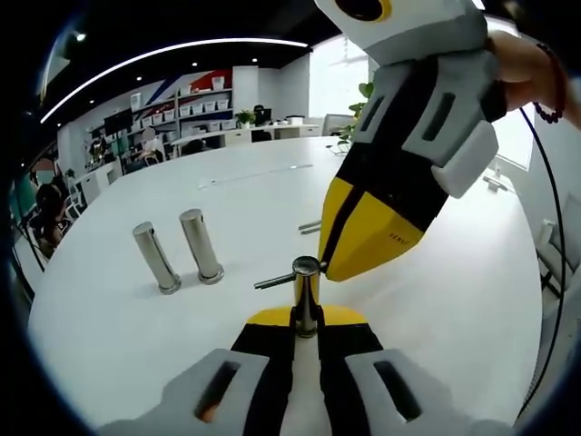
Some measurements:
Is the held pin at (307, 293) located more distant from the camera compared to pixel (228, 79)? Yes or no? no
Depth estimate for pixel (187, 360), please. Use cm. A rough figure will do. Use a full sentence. The camera sees pixel (187, 360) at a depth of 9 cm.
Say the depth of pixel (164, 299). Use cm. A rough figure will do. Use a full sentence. From the lens, pixel (164, 299) is about 13 cm away.
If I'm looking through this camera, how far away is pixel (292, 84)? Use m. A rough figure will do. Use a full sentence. Along the camera's viewing axis, pixel (292, 84) is 4.26 m out.
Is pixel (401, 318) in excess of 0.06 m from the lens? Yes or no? yes
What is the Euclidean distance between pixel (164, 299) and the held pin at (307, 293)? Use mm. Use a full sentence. The distance from pixel (164, 299) to the held pin at (307, 293) is 137 mm.
